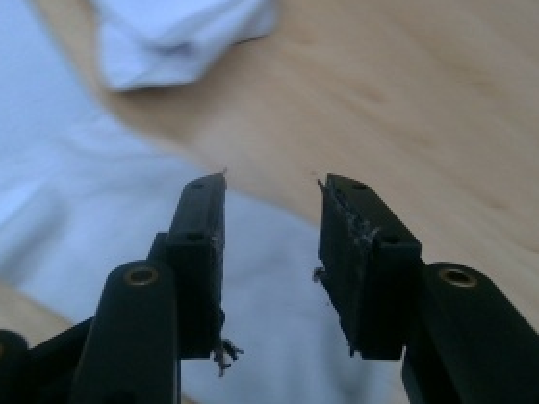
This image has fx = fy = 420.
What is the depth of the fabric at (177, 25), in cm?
22.3
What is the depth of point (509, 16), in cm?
27.3
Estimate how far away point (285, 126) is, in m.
0.21
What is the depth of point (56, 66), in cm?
19.7
